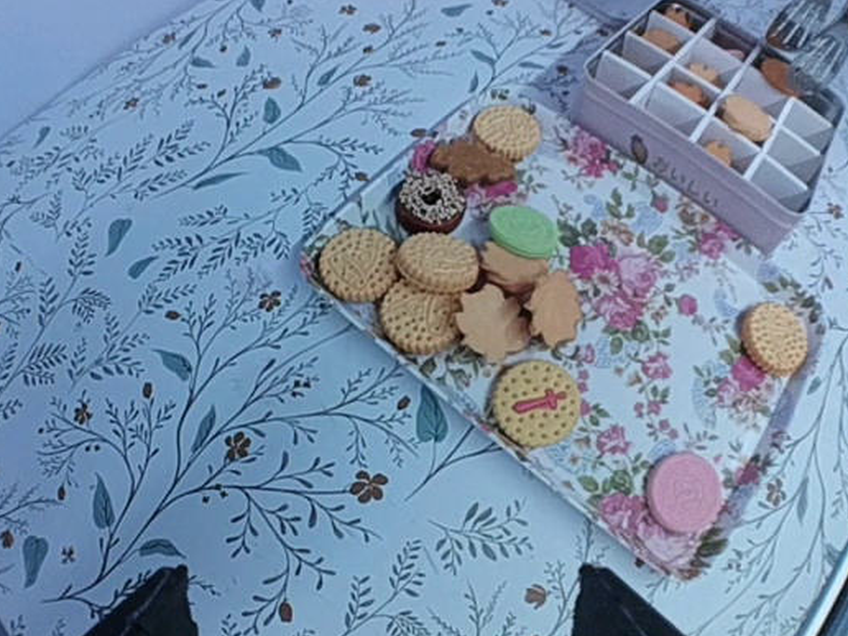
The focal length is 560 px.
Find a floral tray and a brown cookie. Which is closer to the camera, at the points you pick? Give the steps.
Floral tray: pixel (666, 276), depth ≈ 32.2 cm
Brown cookie: pixel (469, 161), depth ≈ 35.4 cm
Compare the depths: 32.2 < 35.4
Closer to the camera: floral tray
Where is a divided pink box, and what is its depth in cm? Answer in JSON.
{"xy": [628, 104], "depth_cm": 31.8}
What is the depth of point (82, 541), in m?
0.28
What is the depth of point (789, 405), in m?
0.28
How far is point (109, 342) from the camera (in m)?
0.33
